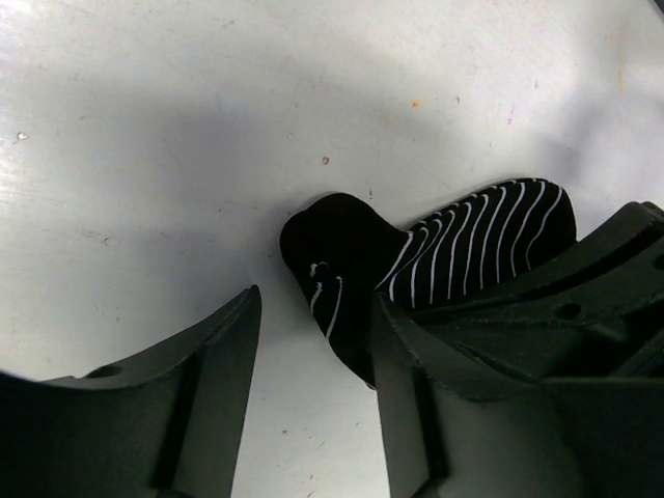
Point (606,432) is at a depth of 3cm.
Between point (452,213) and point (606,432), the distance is 16cm.
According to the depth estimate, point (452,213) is 18cm from the camera.
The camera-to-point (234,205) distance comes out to 14cm.
